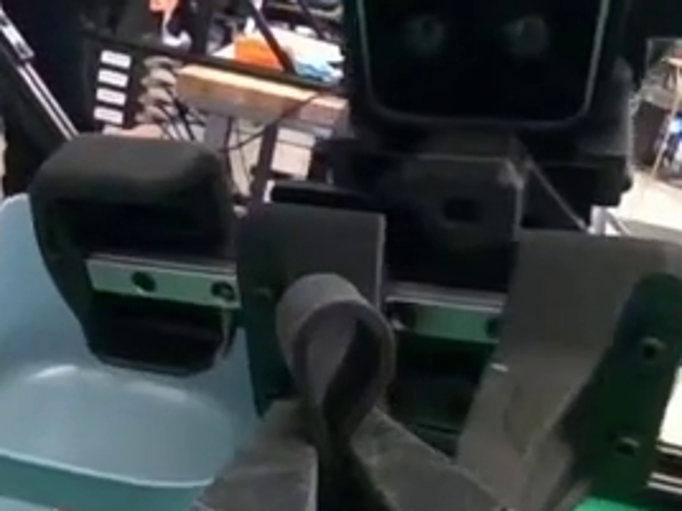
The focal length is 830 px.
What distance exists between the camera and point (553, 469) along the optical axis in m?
0.146

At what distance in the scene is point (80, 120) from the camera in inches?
75.23

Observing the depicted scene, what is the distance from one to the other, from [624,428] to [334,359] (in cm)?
8.0

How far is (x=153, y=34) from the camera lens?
1.876m

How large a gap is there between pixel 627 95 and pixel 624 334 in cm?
5.1

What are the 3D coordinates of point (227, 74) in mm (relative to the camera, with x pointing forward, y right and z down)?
(1811, -252, -392)

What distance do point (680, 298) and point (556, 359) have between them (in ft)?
0.073

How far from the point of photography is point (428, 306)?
0.172 metres

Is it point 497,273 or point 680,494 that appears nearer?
point 497,273

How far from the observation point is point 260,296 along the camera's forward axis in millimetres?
161

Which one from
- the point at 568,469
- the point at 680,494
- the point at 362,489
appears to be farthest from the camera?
the point at 680,494

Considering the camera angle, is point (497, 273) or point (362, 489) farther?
point (497, 273)

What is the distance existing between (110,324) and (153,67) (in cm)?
178.6

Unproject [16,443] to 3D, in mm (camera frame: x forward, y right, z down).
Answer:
(453, -188, 109)

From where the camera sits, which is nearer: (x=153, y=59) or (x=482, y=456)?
(x=482, y=456)

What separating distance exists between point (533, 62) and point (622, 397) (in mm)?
64

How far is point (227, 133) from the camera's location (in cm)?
184.1

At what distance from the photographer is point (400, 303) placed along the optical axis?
173 mm

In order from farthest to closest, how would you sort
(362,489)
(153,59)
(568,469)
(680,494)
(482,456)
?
1. (153,59)
2. (680,494)
3. (568,469)
4. (482,456)
5. (362,489)

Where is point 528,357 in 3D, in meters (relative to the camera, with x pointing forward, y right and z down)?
(0.146, 0.031, 0.018)

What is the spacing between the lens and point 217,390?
530 mm

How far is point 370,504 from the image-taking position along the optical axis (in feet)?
0.259

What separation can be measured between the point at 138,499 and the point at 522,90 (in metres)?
0.182
